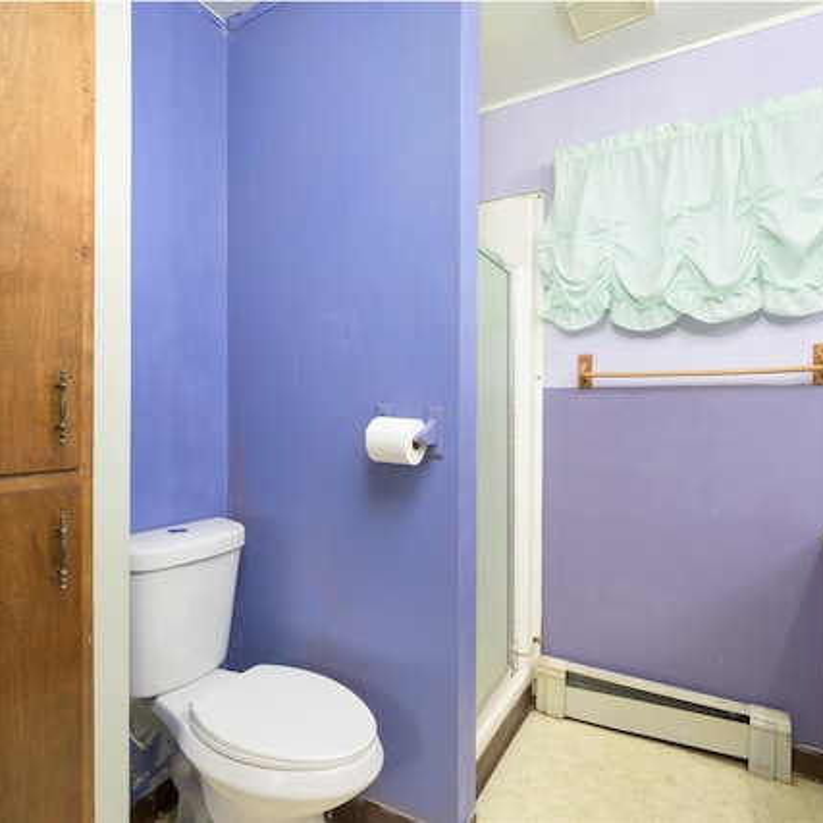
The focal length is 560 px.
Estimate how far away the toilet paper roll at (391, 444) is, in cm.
139.7
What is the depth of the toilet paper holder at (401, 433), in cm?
142.0
